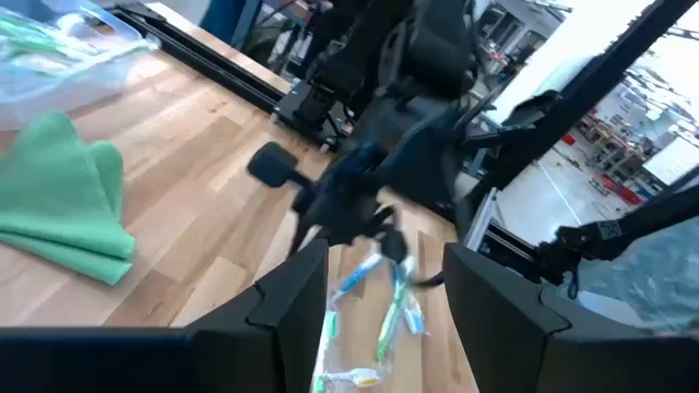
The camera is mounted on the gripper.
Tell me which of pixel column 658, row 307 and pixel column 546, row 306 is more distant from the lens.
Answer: pixel column 658, row 307
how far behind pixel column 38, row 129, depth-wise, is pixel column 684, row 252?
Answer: About 1.403 m.
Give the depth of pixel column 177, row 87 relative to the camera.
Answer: Close to 0.558 m.
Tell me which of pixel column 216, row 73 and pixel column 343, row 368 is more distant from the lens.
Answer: Looks like pixel column 216, row 73.
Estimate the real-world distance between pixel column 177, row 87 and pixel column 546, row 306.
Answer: Best guess: 0.616 m.
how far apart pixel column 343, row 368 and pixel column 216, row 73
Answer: That's roughly 0.541 m.
